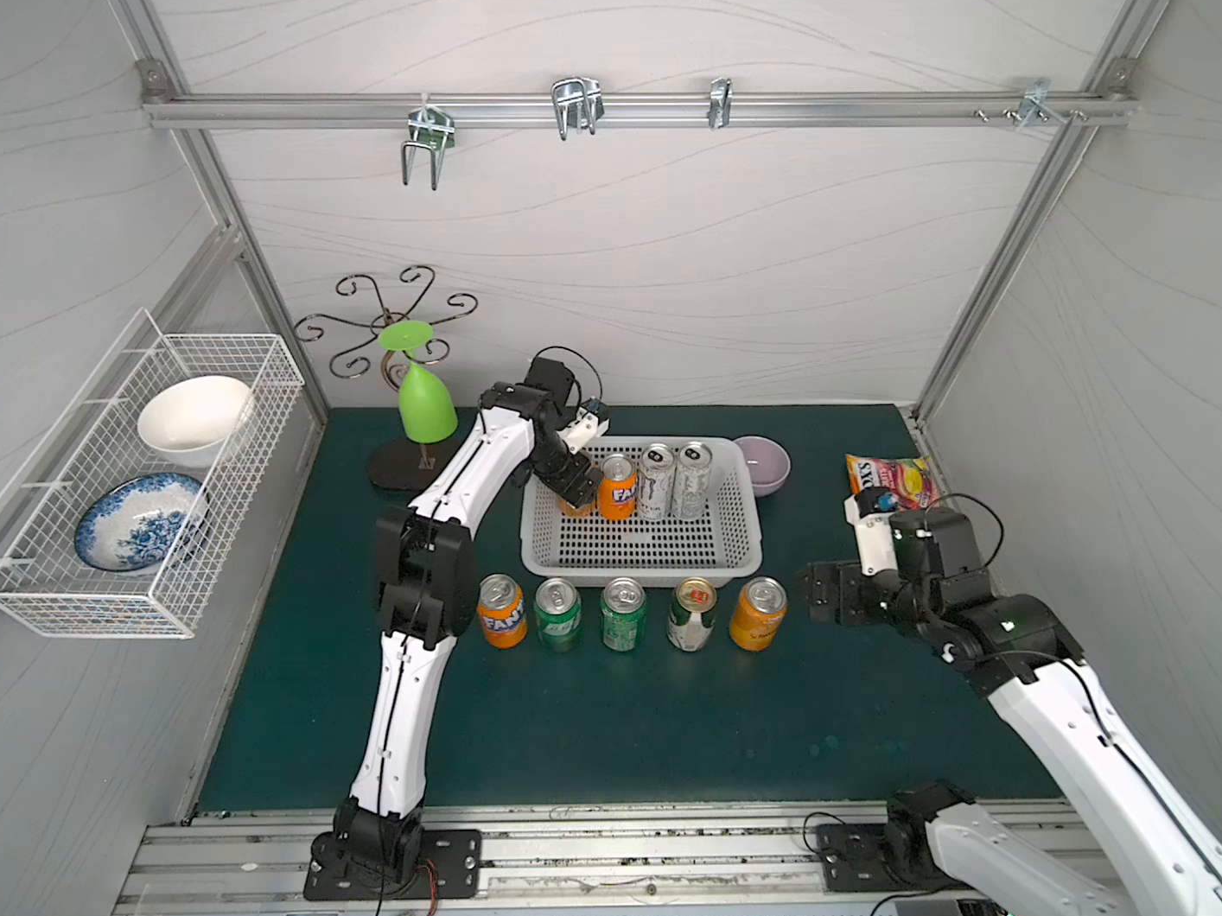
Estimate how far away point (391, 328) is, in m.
0.900
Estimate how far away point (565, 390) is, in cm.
85.9
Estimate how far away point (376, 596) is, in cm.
63.1
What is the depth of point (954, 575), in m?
0.556
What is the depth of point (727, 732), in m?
0.851
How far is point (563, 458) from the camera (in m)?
0.894
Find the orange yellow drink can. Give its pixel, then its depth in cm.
(760, 605), 87.9 cm
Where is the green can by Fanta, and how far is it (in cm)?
(624, 598), 86.3 cm
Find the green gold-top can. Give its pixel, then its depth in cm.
(690, 625), 86.4 cm
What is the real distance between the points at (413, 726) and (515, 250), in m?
0.715
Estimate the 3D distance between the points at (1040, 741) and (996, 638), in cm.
7.8
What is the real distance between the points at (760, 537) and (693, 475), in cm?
13.6
